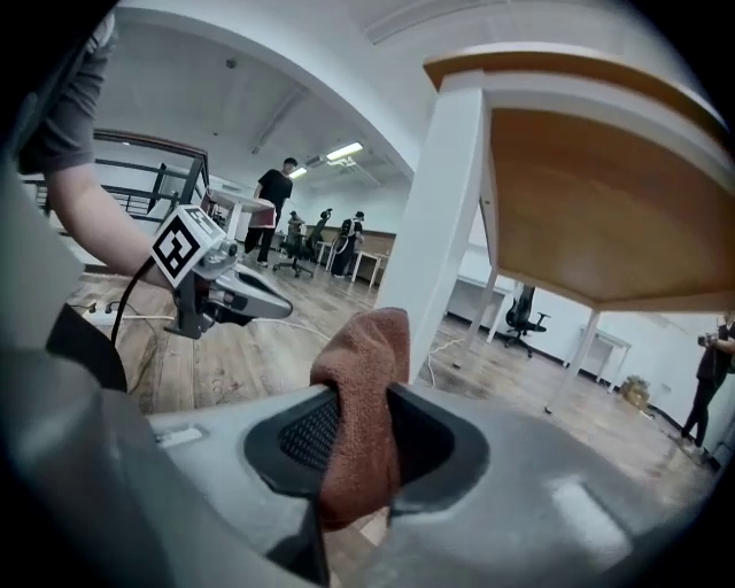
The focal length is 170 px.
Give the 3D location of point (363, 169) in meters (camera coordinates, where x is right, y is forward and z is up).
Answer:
(-0.180, 3.740, 3.139)

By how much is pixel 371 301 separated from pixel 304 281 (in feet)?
3.110

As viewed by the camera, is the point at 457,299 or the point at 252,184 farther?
the point at 252,184

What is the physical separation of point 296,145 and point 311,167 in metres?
0.881

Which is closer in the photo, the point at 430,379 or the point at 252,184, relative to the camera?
the point at 430,379

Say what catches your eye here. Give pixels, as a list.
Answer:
- cloth (364, 402)
- leg (441, 217)

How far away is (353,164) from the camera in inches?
137.51

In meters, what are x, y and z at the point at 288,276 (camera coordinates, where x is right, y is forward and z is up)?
(-1.145, 2.275, 0.269)

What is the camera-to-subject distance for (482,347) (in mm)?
1717

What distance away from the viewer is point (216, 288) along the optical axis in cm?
16.7

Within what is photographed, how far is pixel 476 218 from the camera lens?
9.235ft

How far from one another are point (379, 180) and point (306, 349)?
5008mm

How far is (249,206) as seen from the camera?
1.375m

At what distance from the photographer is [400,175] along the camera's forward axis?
3.921m

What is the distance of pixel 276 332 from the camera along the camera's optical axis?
0.811 m

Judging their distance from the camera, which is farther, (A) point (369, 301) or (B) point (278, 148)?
(B) point (278, 148)

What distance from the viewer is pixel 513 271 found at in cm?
86.3

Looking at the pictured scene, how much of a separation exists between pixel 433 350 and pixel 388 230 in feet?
11.640
